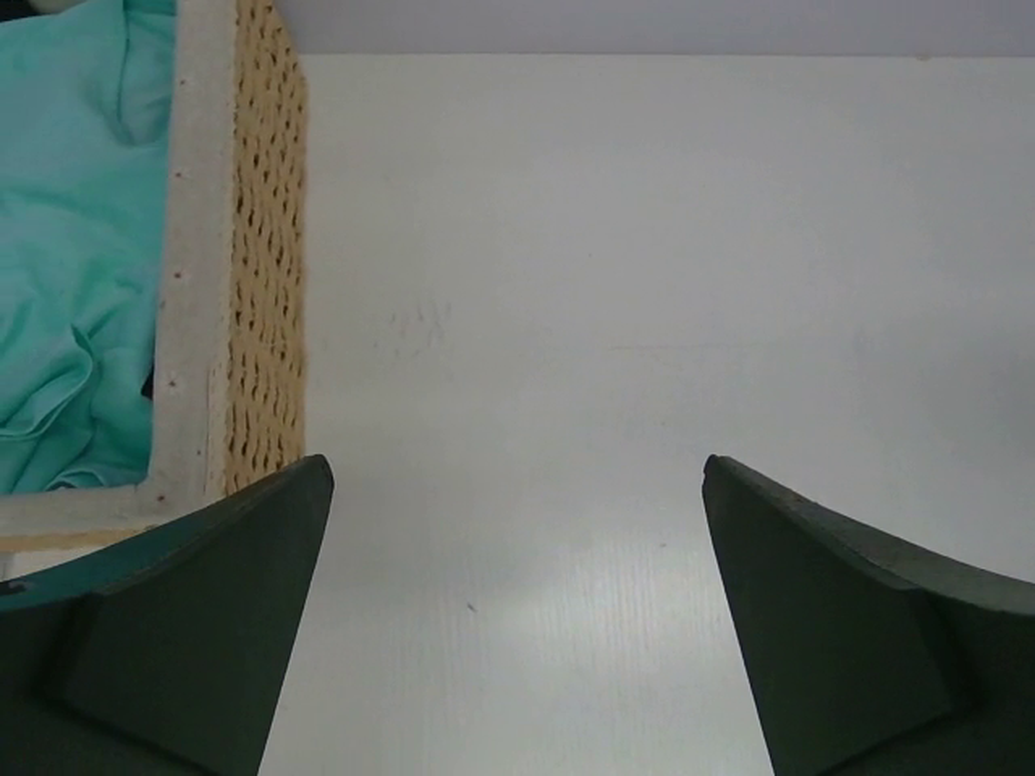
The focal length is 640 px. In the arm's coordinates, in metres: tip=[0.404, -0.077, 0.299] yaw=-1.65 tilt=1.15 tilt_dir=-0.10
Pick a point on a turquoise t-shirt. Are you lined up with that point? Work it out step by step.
Turquoise t-shirt: pixel (73, 243)
Going straight down, the gripper lands at: (497, 536)
Gap right in the image ≈ -0.243 m
Gap up in the image ≈ 0.153 m
Image right, in the arm's axes = (cos(yaw), sin(yaw)) = (cos(-1.65), sin(-1.65)) = (-0.079, -0.997)
Image up, in the arm's axes = (-sin(yaw), cos(yaw)) = (0.997, -0.079)
Move = gap right × image right + gap up × image up = -0.243 × (-0.079, -0.997) + 0.153 × (0.997, -0.079) = (0.172, 0.230) m
Goal = tip + move = (0.404, -0.077) + (0.172, 0.230) = (0.576, 0.153) m
Distance to move = √(0.172² + 0.230²) = 0.287 m
Lined up (within 0.02 m)? 0.287 ≥ 0.02, so no
